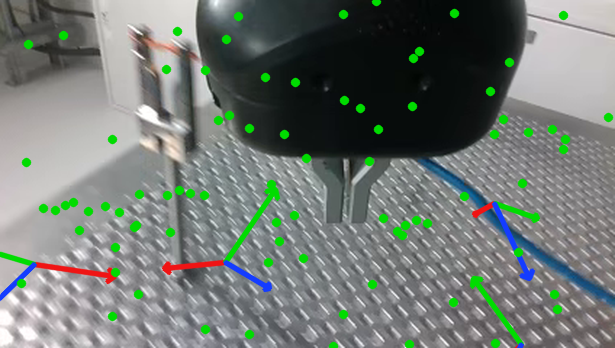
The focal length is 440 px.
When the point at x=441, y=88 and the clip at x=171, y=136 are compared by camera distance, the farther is the clip at x=171, y=136.
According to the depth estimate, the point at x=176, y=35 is 1465 millimetres from the camera.
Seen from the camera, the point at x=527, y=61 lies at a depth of 1038 millimetres.
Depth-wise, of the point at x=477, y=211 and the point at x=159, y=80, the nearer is the point at x=159, y=80.
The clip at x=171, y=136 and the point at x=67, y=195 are 180 millimetres apart.
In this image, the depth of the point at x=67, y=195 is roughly 363 millimetres.
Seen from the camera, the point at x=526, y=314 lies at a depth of 332 millimetres.
